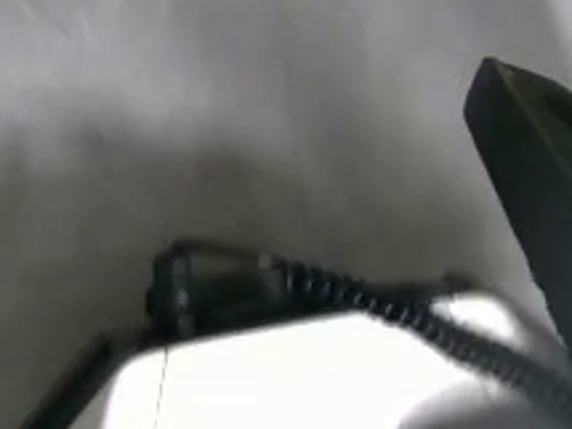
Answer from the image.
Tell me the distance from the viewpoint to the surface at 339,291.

52 centimetres

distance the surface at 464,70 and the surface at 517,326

33 centimetres

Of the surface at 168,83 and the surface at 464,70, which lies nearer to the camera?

The surface at 168,83

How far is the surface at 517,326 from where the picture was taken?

56 centimetres

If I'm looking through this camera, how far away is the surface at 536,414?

56 centimetres

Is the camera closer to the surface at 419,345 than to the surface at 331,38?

Yes

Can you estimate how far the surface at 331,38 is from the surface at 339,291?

31 centimetres

